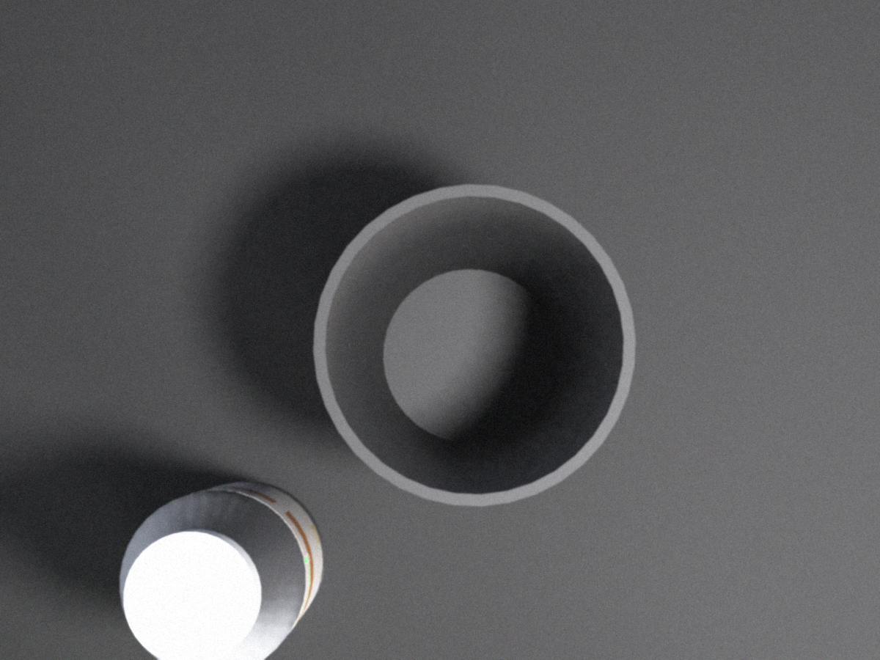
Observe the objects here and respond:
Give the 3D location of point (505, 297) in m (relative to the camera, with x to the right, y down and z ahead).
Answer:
(0.019, -0.010, 0.613)

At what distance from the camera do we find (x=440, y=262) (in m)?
0.598

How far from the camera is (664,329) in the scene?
61.6cm

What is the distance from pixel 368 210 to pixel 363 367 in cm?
6.2

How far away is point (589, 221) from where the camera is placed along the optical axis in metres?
0.618

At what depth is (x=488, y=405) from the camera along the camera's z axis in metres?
0.611

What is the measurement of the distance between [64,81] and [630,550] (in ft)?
0.717

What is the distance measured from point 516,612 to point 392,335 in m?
0.090

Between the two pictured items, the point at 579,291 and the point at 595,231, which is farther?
the point at 595,231

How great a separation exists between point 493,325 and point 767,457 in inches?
3.55

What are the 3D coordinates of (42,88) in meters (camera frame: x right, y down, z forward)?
(-0.118, -0.072, 0.620)

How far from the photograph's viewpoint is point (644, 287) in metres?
0.617

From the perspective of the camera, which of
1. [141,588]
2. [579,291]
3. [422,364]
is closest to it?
[141,588]

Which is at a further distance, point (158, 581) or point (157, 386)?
point (157, 386)

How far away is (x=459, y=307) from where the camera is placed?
61.3cm

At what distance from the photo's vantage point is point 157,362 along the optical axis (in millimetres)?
616

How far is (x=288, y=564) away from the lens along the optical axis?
0.508 meters

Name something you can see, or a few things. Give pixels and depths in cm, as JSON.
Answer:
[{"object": "cup", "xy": [474, 345], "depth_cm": 61.2}]
